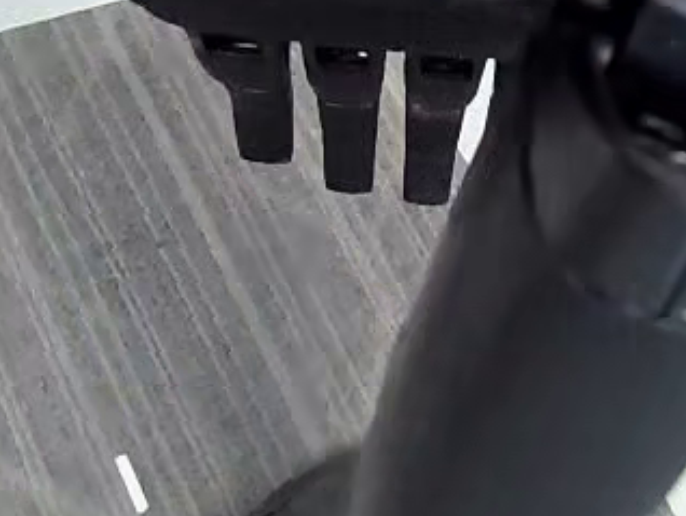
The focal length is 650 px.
What's the z-distance of the spot at (18, 29) from the camera?
[1] 0.366 meters
[2] 0.735 meters
Answer:
[2]
Between the spot at (83, 165) and the spot at (413, 16), which is further from where the shot was taken?
[1] the spot at (83, 165)
[2] the spot at (413, 16)
Answer:
[1]
Tell me how far into the scene the spot at (287, 309) sits, measured from the camera.
[1] 0.316 meters
[2] 0.671 meters
Answer:
[2]
Is the spot at (72, 57) nearer to the point the photo was taken from than the spot at (464, 506)?
[1] No
[2] Yes
Answer:
[1]
Is distance camera to the spot at (22, 331) smaller than 0.3 meters?
[1] No
[2] Yes
Answer:
[1]
Tell me the distance between the spot at (83, 165) and the spot at (464, 506).
[1] 0.689 meters
[2] 0.352 meters
Answer:
[1]
